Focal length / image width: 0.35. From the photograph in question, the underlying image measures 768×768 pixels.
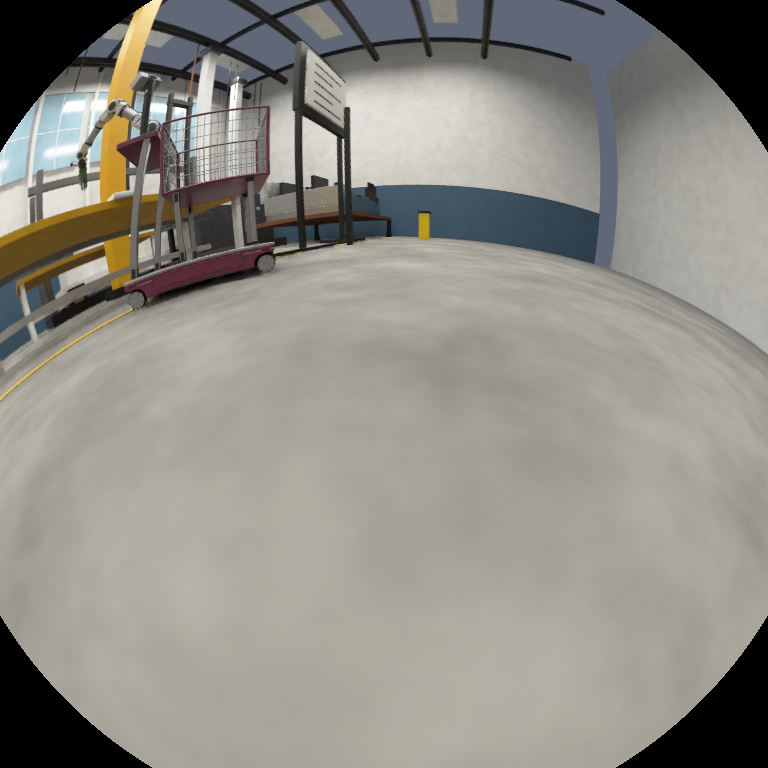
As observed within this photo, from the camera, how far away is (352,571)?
12.4 cm

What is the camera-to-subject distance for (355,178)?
6366 millimetres

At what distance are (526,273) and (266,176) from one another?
53.76 inches

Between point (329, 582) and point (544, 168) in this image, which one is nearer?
point (329, 582)

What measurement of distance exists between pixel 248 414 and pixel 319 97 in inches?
142.36

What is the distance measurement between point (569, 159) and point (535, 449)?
9.14 m

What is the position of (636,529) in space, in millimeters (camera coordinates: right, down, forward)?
(185, 107, 115)

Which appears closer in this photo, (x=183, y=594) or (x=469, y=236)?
(x=183, y=594)

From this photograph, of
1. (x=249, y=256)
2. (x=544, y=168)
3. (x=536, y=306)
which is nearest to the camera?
(x=536, y=306)

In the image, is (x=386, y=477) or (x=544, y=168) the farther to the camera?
(x=544, y=168)

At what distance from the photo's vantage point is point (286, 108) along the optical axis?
16.925ft

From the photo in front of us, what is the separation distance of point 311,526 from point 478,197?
818.3 centimetres

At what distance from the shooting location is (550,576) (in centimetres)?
10.8

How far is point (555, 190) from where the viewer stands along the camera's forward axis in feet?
16.69

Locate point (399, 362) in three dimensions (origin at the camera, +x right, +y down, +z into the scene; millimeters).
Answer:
(19, -26, 329)

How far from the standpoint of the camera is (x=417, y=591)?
113 mm

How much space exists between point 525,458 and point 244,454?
0.752 feet

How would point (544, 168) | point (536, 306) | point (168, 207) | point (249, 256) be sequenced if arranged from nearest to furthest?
point (536, 306) → point (249, 256) → point (168, 207) → point (544, 168)

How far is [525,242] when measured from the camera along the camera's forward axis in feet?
20.26

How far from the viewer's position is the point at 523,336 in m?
0.41

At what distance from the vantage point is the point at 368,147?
5.74m

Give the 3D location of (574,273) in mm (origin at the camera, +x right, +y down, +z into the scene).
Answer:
(1456, -845, 1588)

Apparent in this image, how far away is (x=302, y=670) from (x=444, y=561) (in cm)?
9.9
